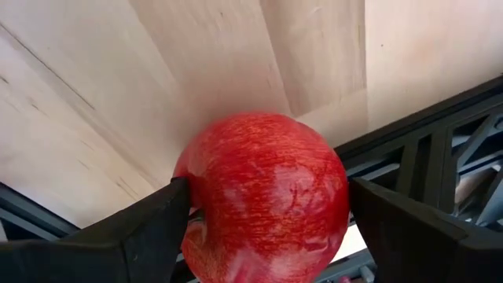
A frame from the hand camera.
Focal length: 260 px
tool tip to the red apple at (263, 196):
2.4 cm
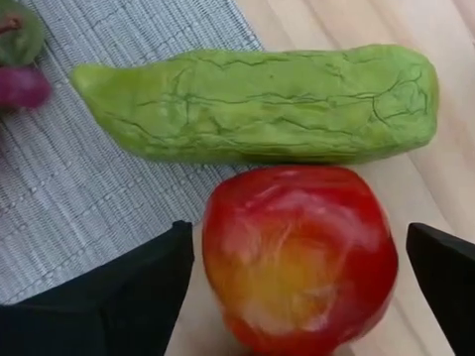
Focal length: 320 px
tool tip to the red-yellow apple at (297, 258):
2.4 cm
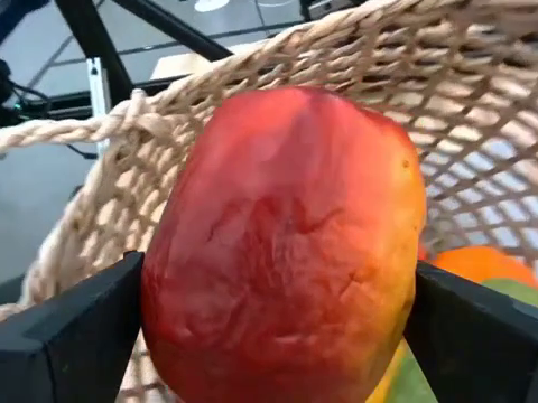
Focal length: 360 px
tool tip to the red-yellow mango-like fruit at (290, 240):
3.3 cm
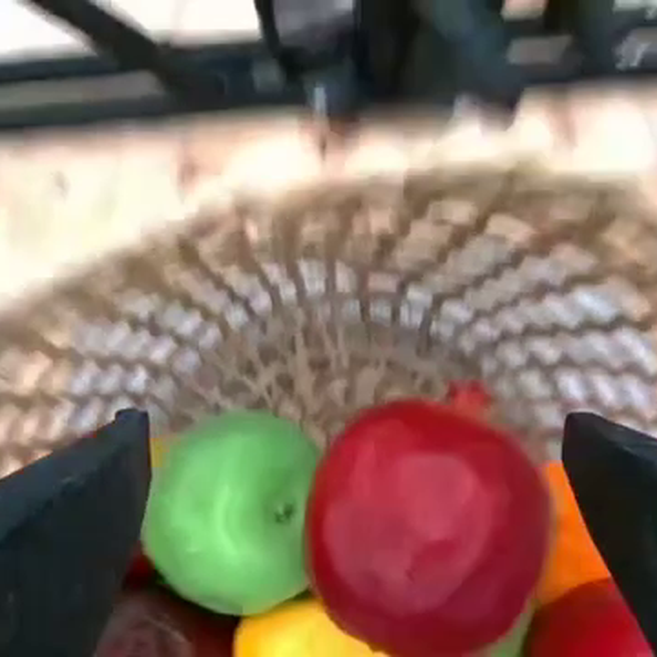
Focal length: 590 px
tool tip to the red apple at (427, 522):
7.4 cm
